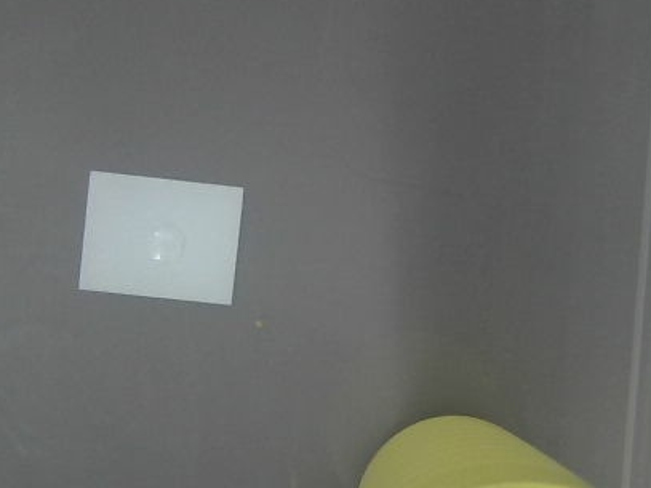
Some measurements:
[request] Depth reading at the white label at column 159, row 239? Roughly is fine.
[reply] 22 cm
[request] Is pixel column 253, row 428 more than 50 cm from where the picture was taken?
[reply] No
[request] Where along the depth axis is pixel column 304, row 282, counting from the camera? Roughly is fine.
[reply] 22 cm
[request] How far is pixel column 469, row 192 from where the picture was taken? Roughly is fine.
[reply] 22 cm
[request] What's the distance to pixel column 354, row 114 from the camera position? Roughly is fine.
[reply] 22 cm
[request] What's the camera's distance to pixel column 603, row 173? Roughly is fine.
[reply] 22 cm
